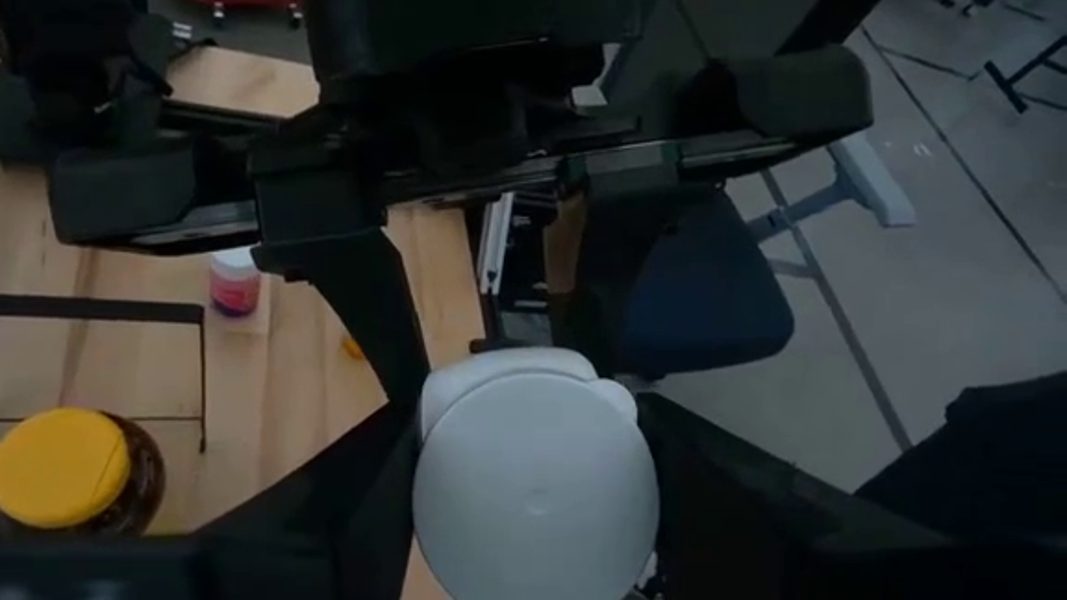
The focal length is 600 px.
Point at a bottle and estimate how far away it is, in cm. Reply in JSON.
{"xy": [234, 269], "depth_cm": 43.5}
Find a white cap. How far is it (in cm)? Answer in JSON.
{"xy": [534, 487], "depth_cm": 9.3}
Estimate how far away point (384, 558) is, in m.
0.078
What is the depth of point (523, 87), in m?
0.124
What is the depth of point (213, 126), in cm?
56.3
